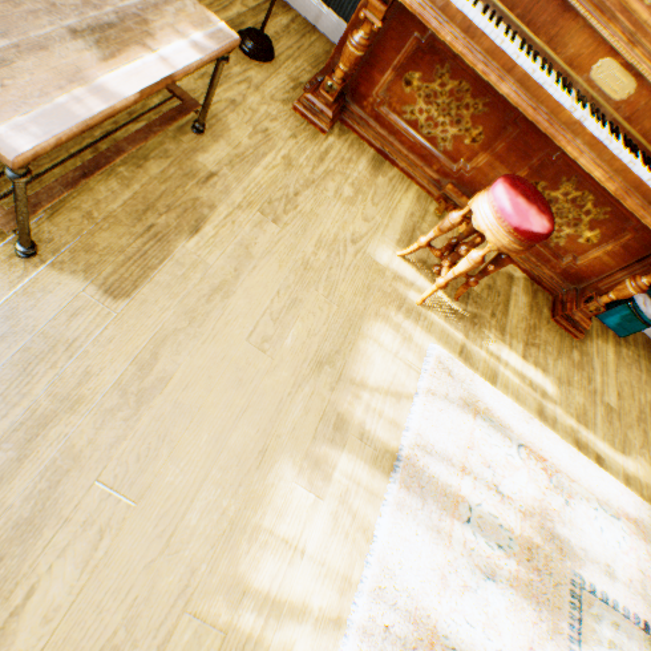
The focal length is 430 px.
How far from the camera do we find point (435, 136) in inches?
110

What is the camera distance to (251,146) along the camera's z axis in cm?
236

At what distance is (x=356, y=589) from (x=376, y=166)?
2.43 m

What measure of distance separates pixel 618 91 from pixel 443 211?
1.11 m

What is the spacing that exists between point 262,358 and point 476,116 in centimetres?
203

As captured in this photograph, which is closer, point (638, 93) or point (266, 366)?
point (266, 366)

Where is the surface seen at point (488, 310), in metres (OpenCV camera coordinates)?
(1.06, -0.11, 2.83)

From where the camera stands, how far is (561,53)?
7.09ft

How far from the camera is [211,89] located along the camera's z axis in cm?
197

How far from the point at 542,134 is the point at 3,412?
9.78 feet

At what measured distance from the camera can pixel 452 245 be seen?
259cm

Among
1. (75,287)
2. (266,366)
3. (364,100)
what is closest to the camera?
(75,287)

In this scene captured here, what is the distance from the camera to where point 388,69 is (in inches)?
102

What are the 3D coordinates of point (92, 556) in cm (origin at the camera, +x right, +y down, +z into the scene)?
(-71, 70, 129)

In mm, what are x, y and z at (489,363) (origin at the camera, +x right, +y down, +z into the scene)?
(984, 223, 2607)

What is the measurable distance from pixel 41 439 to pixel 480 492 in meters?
1.87

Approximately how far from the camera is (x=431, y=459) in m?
2.04

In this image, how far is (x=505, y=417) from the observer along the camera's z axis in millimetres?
2423

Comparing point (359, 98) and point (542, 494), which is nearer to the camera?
point (542, 494)

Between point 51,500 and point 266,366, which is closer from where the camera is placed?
point 51,500

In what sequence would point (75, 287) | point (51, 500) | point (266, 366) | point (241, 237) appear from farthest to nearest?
point (241, 237)
point (266, 366)
point (75, 287)
point (51, 500)

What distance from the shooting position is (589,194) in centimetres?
273

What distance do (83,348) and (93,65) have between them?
956 mm
